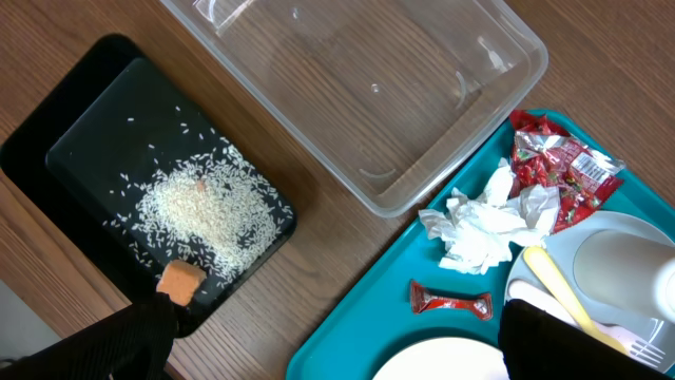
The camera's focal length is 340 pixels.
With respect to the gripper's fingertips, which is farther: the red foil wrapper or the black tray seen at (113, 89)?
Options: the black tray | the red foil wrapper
the black tray
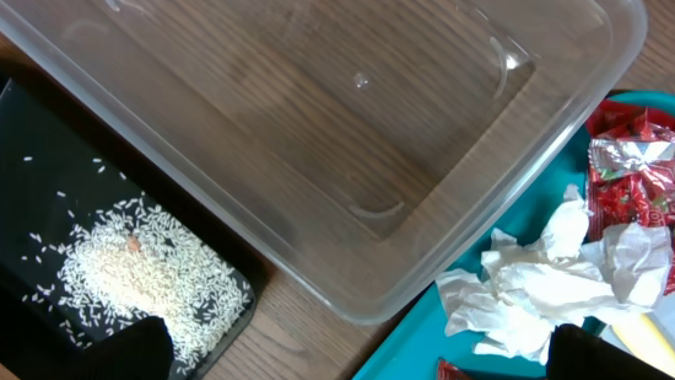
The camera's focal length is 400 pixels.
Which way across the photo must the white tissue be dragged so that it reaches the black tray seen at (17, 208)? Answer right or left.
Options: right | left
left
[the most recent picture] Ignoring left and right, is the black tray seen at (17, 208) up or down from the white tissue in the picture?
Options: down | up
up
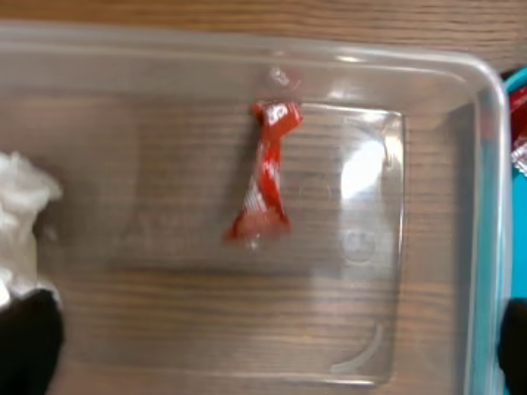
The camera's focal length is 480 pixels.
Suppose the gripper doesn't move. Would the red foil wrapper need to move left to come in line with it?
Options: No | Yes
No
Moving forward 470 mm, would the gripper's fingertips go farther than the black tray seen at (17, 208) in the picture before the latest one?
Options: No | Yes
Yes
